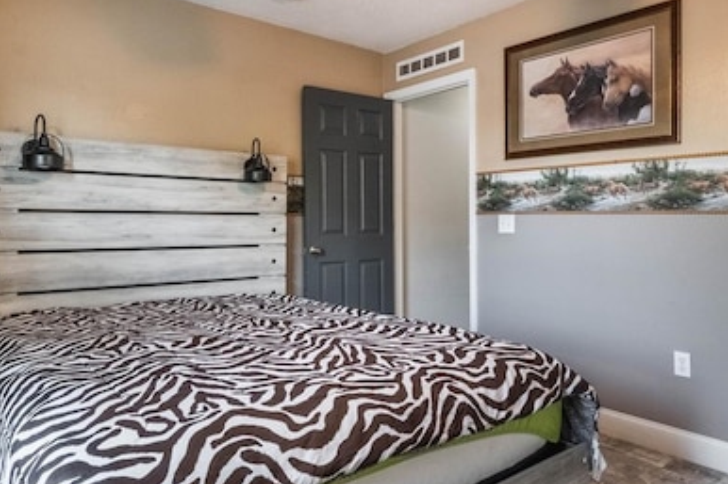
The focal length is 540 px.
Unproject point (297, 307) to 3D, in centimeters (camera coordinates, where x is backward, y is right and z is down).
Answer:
(-265, -32, 32)

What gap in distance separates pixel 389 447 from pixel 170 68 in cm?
273

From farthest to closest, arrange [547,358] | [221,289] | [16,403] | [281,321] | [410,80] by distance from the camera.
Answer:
[410,80] > [221,289] > [281,321] > [547,358] > [16,403]

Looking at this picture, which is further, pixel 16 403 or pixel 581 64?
pixel 581 64

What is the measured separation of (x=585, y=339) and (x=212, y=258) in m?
2.20

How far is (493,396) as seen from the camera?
1.55m

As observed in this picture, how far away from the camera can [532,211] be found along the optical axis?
3231 millimetres

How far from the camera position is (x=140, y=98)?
3.11m

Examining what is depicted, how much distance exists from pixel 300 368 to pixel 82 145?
1999 mm

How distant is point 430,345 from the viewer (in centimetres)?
178

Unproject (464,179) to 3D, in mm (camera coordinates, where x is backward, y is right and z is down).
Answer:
(-4599, 869, -539)

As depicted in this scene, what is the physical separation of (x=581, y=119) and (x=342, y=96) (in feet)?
5.47

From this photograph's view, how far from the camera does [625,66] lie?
2781 mm

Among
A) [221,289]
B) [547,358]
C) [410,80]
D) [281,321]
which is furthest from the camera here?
[410,80]

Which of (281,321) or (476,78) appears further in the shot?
(476,78)

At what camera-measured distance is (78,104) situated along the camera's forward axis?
2913 mm

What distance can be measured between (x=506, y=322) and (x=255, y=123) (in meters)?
2.08

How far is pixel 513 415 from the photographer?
5.25 ft

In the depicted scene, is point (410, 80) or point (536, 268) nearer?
point (536, 268)

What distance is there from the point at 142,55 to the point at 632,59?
2.70 m

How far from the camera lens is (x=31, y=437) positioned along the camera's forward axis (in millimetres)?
1147

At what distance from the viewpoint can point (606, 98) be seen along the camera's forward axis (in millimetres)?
2862

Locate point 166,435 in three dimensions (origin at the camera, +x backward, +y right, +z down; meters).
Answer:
(-1.09, -0.39, 0.38)
